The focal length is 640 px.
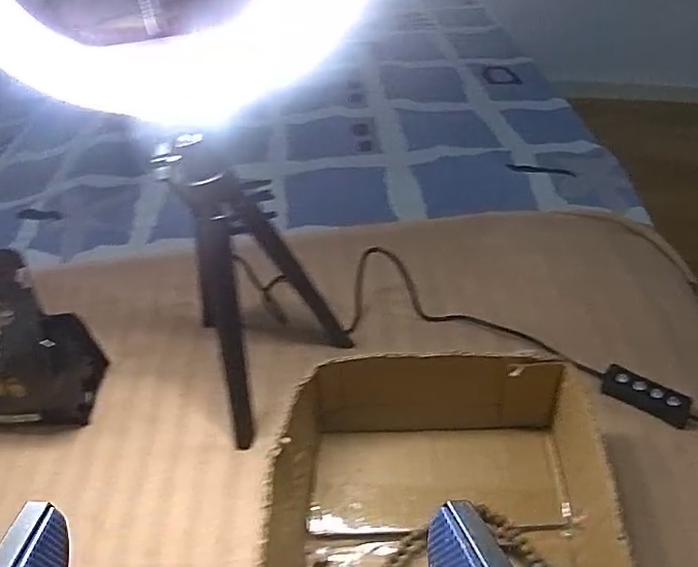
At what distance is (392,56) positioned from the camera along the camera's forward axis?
104.1cm

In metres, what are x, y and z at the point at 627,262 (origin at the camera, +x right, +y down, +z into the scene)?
(0.254, -0.023, 0.540)

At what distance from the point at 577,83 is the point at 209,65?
1561mm

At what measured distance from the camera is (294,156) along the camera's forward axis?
0.763 m

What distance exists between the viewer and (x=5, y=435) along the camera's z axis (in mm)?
424

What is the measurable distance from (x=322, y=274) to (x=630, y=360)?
26.8cm

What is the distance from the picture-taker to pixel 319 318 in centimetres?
46.6

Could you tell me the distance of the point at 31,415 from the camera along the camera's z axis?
0.418 metres

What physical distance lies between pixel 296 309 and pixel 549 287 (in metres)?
0.213

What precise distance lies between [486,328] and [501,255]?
97mm

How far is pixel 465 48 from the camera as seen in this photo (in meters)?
1.066

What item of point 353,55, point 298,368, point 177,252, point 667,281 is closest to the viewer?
point 298,368

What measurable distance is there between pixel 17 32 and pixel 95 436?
0.928 ft

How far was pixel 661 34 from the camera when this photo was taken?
1.525 meters

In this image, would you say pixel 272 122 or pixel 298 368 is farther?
pixel 272 122

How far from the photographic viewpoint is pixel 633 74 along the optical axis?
5.264 feet

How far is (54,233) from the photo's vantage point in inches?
26.03

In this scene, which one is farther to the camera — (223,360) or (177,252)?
(177,252)

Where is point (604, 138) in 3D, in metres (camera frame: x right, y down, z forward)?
(0.639, -0.362, 1.462)

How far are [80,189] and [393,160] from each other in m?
0.386

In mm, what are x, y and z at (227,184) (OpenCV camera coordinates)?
(-71, -60, 373)

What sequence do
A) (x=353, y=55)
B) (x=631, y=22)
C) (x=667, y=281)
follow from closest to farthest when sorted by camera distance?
1. (x=667, y=281)
2. (x=353, y=55)
3. (x=631, y=22)

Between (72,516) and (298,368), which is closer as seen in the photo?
(72,516)
